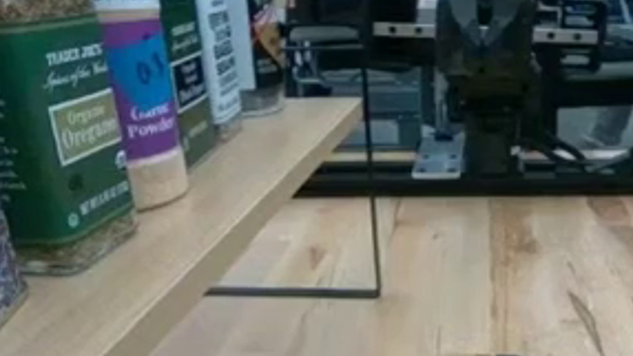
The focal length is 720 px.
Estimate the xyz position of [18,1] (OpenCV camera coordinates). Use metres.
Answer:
(-0.070, -0.041, 0.191)

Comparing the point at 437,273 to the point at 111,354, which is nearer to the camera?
the point at 111,354

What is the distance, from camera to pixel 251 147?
325 mm

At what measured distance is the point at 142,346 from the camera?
0.176m

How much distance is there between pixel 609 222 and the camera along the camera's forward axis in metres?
0.562

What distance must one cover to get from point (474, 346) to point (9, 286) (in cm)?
28.8

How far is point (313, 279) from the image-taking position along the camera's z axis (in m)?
0.514

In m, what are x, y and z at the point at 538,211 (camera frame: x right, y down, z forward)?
(0.190, 0.028, 0.595)

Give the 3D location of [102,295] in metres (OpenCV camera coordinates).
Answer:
(-0.053, 0.030, 0.190)

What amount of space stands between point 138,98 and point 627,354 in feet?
0.974

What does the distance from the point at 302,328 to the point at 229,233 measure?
0.235 m

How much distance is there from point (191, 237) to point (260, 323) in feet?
0.804

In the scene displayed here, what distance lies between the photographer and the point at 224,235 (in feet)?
0.745

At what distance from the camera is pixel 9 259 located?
0.616ft

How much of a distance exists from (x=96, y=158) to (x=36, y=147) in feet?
0.065

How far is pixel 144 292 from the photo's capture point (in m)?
0.191

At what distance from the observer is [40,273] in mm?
203

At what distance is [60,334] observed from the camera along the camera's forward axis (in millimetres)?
172

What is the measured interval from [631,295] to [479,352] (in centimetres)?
12.6
